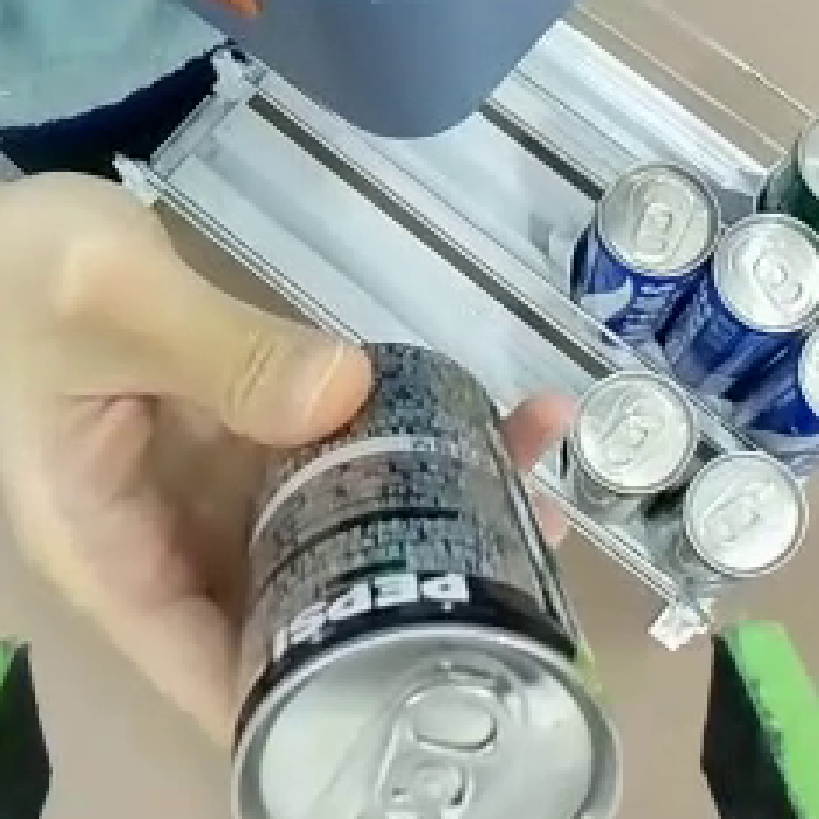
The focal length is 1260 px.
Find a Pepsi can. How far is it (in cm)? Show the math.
Position in the image: (764, 288)
Opposite edges: (701, 277), (796, 336)
Apparent size = √((796 − 701)² + (336 − 277)²) = 112 px
True size ≈ 4.7 cm
Distance = focal length × true size / apparent size = 1260 × 4.7 / 112 = 52.9 cm
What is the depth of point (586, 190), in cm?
66.5
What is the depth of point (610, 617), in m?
0.61
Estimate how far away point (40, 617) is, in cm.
62.2
